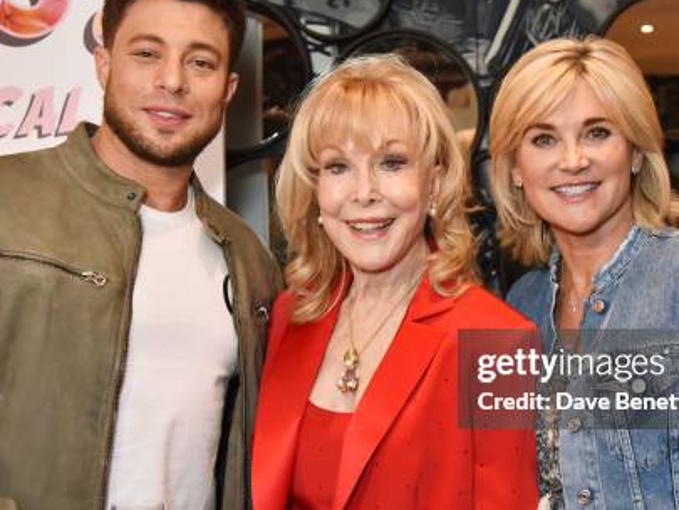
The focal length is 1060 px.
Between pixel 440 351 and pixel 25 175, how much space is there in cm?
99

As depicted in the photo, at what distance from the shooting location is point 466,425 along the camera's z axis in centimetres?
203

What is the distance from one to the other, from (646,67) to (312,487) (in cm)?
190

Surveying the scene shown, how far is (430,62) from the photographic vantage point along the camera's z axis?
3.44 meters

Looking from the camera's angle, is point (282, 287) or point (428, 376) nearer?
point (428, 376)

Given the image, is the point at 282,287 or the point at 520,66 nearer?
the point at 520,66

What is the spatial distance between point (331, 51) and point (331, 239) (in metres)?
1.28

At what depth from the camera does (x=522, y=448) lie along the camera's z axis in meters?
2.05

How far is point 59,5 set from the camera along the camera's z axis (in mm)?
3033

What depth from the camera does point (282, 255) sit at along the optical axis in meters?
3.47

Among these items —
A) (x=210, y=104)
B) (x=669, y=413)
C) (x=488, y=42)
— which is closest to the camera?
(x=669, y=413)

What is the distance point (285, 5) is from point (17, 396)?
1.78m

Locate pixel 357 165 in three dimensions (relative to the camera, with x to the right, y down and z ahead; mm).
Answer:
(39, -188, 2226)

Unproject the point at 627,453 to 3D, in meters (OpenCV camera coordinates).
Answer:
(0.56, 0.39, 2.05)

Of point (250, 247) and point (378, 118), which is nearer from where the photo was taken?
point (378, 118)

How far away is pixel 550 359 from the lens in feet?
7.30

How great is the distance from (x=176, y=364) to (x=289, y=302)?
31 cm

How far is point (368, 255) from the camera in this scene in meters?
2.21

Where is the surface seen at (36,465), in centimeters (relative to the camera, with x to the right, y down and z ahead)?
(-62, 43, 219)

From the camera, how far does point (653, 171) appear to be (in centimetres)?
225

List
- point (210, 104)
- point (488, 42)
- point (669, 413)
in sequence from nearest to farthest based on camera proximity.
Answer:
1. point (669, 413)
2. point (210, 104)
3. point (488, 42)

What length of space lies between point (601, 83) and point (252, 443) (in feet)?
3.67

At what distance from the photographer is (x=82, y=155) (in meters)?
2.42
